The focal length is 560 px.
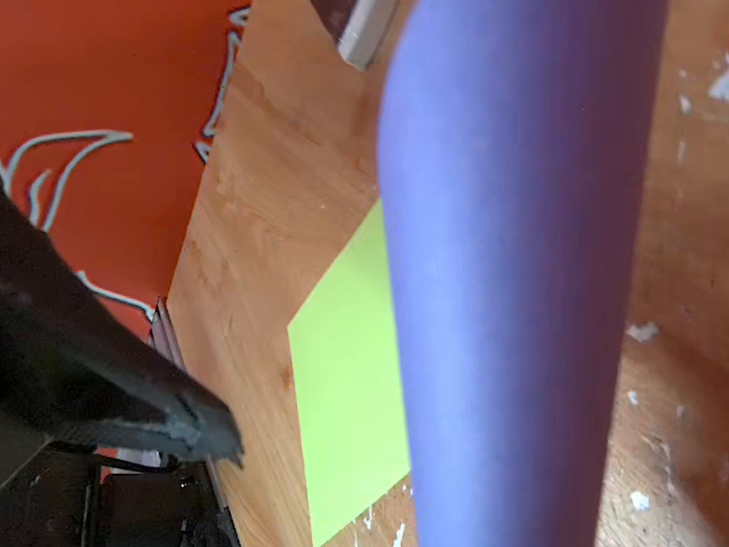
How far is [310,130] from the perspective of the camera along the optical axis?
1.476 ft

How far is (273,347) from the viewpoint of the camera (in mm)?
429

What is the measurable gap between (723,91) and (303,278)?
29.5 cm

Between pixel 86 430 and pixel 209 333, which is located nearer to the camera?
pixel 86 430

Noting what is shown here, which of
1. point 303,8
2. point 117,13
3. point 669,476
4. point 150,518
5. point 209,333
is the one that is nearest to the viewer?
point 669,476

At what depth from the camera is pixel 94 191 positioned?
2.311 ft

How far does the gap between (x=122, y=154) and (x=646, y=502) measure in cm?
66.9

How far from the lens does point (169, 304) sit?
708 millimetres

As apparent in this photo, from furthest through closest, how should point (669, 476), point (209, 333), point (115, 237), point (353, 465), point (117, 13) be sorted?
point (115, 237)
point (117, 13)
point (209, 333)
point (353, 465)
point (669, 476)

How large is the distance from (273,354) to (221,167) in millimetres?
268

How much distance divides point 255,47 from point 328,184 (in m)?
0.265

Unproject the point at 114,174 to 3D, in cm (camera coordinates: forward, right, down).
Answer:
(70.6, -25.6, -9.4)

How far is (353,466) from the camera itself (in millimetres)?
304

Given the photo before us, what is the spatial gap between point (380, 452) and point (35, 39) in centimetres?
55.5

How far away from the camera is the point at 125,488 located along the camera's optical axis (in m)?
0.479

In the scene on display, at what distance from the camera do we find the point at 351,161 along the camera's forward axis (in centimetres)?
38.1

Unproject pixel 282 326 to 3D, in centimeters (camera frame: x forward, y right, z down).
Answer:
(42.5, -5.4, 3.7)

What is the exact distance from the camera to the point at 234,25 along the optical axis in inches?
27.70

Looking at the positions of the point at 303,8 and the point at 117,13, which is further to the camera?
the point at 117,13

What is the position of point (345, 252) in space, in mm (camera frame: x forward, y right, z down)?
(361, -8, -11)

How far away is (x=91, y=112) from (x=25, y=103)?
5.2cm

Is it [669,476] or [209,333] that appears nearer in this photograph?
[669,476]

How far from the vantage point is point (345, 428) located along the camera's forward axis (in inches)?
12.54
